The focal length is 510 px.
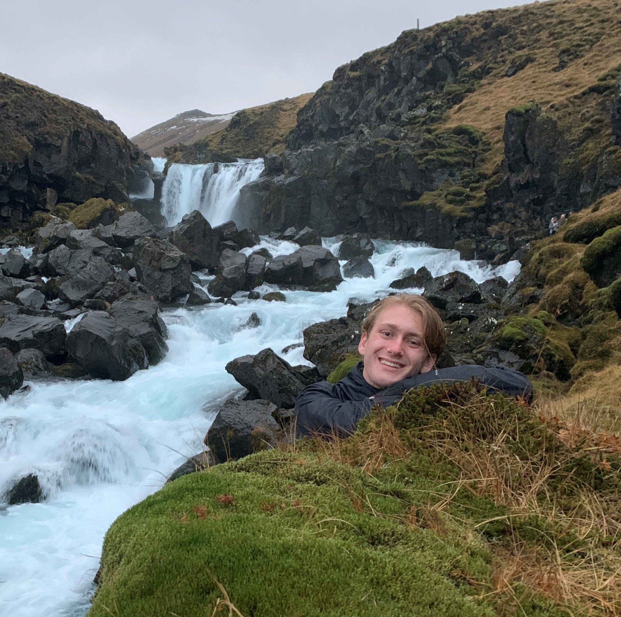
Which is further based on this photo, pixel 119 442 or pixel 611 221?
pixel 611 221

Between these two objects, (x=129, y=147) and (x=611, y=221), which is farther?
(x=129, y=147)

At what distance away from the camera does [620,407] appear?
210 inches

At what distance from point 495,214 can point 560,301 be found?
24.1 metres

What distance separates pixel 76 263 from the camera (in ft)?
86.4

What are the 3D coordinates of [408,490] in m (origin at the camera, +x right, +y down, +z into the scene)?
(0.61, 1.14, 3.19)

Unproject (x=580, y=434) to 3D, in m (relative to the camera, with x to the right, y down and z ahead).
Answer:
(1.95, 0.91, 3.68)

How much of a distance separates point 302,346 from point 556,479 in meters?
15.9

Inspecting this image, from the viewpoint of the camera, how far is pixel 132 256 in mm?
28141

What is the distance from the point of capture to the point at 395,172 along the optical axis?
4175 cm

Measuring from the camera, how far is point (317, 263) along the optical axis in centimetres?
3025

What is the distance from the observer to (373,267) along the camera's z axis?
33.3m

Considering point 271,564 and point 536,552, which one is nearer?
point 271,564

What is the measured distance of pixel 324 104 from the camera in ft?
235

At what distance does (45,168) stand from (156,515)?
1944 inches

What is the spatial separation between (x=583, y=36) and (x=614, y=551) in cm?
6416

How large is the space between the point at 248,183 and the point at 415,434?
50730 millimetres

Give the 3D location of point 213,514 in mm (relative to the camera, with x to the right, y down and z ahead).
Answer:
(-505, 1078, 2664)

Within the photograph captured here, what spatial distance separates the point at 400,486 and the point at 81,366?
17153mm

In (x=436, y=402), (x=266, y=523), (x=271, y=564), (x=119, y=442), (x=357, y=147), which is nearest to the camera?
(x=271, y=564)

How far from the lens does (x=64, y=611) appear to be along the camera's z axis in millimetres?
6820

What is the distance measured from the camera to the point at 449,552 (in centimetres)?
247

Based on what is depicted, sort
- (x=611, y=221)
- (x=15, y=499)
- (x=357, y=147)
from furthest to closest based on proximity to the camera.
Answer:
(x=357, y=147) > (x=611, y=221) > (x=15, y=499)
